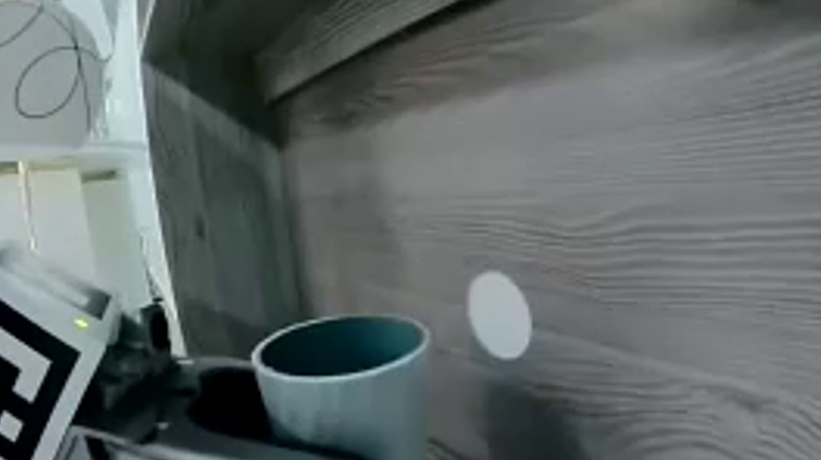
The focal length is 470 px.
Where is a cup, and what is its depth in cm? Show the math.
Pixel: (340, 377)
Edge pixels: (259, 391), (427, 391)
Size in pixels = 427 − 259 = 168 px
Real size ≈ 6.9 cm
Depth = focal length × real size / size in pixels = 470 × 6.9 / 168 = 19.3 cm
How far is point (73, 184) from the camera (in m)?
0.80
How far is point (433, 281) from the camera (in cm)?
29.5
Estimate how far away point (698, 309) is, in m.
0.16
